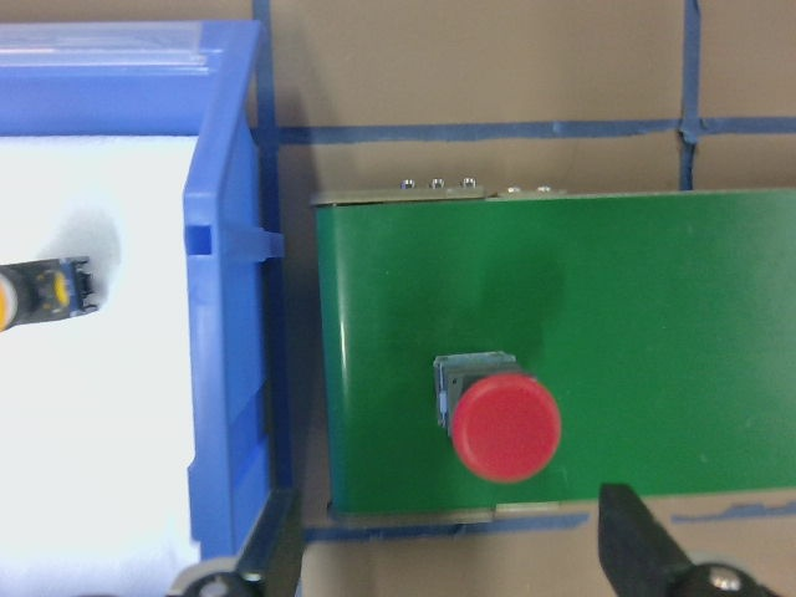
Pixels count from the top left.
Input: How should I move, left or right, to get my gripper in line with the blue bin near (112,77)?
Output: Left.
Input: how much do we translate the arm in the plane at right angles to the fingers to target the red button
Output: 0.025 m right, 0.010 m up.
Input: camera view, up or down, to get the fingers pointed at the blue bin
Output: Up.
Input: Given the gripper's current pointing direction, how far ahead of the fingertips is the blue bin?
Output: 0.115 m.
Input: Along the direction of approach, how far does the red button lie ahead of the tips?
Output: 0.046 m.
